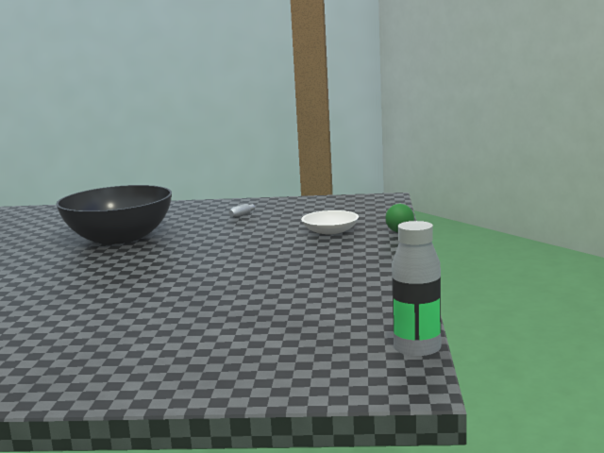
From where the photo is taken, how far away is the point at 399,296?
68.2 centimetres

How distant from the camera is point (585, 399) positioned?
97.72 inches

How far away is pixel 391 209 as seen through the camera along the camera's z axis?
3.462 ft

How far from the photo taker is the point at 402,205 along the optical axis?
105.6cm

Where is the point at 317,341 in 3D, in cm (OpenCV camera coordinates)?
(1.5, 10.8, 73.1)

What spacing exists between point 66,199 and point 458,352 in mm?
2038

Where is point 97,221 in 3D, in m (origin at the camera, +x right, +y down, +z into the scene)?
(-0.270, -0.007, 1.039)

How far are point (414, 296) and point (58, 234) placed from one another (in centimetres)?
66.7

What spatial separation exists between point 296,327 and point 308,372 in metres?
0.100

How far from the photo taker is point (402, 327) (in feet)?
2.254

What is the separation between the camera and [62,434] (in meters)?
0.619

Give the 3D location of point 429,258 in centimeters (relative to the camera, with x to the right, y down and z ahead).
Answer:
(11.0, 2.7, 67.1)

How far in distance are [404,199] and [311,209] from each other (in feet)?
0.501

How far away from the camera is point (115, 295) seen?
2.901 ft

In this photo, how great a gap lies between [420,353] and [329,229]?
1.282ft

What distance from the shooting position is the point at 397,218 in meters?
1.046

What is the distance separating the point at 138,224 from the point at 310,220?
0.240 meters

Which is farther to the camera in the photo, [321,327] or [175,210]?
[175,210]

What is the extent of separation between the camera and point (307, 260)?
3.192 ft
